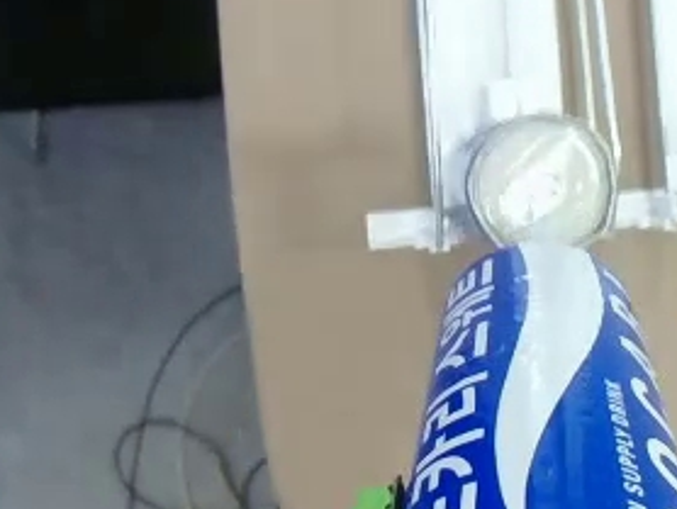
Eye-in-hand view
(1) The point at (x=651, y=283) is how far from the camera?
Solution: 0.435 m
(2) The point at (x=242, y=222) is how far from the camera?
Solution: 0.447 m
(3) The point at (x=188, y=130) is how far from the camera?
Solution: 1.347 m
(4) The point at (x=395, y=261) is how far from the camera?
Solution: 0.443 m
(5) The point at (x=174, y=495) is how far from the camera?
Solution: 1.400 m
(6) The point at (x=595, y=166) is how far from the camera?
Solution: 0.294 m
